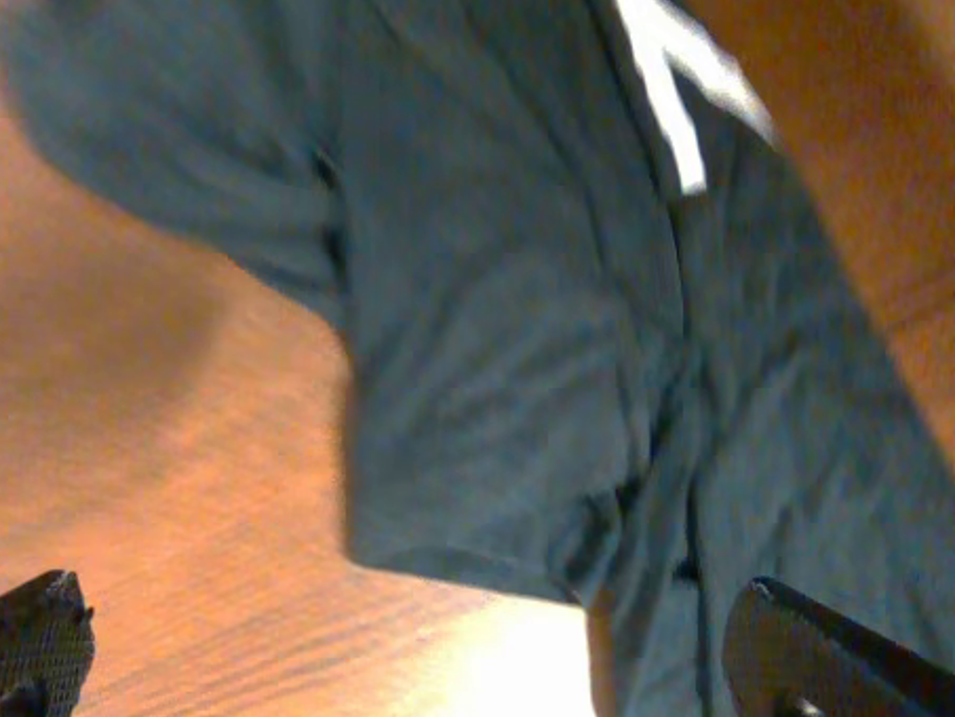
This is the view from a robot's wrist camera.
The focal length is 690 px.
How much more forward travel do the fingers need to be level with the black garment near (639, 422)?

160 millimetres

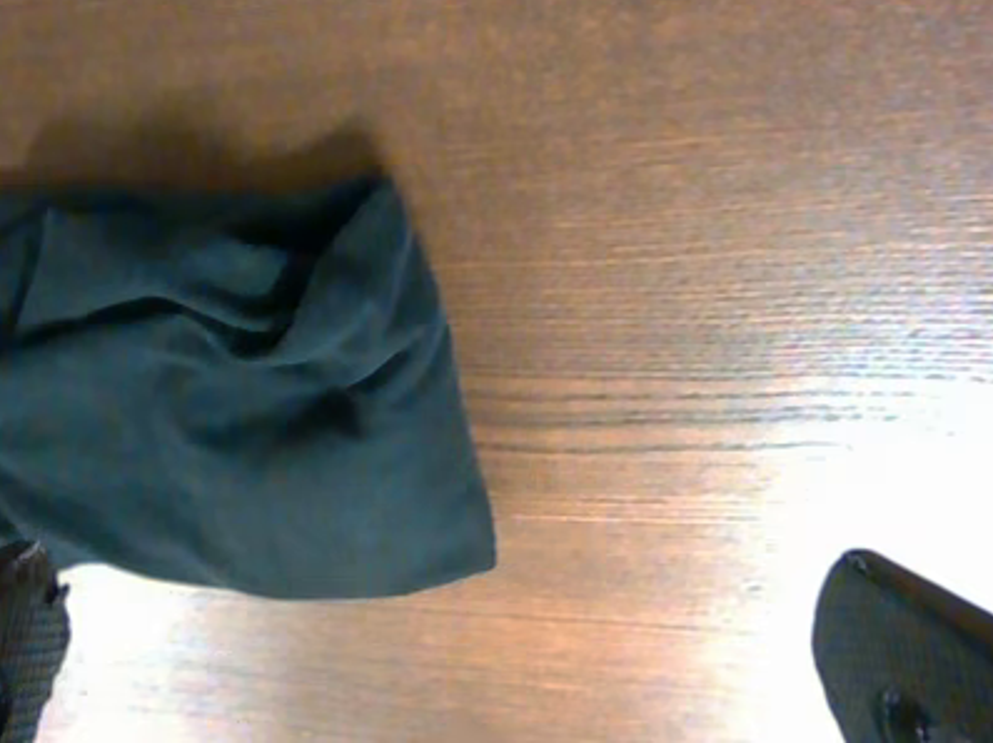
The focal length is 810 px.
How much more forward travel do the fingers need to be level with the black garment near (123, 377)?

185 millimetres

